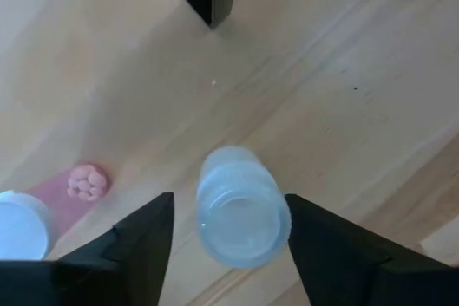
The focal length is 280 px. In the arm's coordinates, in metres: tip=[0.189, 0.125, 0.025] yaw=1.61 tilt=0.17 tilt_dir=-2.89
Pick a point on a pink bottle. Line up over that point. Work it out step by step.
Pink bottle: pixel (22, 221)
Spot straight below the gripper: (234, 207)
Gap right in the picture ≈ -0.071 m
Gap up in the picture ≈ 0.002 m
Picture right, in the arm's axes = (cos(yaw), sin(yaw)) = (cos(1.61), sin(1.61)) = (-0.039, 0.999)
Picture up, in the arm's axes = (-sin(yaw), cos(yaw)) = (-0.999, -0.039)
Move = gap right · picture right + gap up · picture up = -0.071 · (-0.039, 0.999) + 0.002 · (-0.999, -0.039) = (0.001, -0.071) m
Target = tip + move = (0.189, 0.125) + (0.001, -0.071) = (0.190, 0.054) m
Length of the move = √(0.001² + (-0.071)²) = 0.071 m
Lined up before moving (within 0.02 m)? 0.071 ≥ 0.02, so no
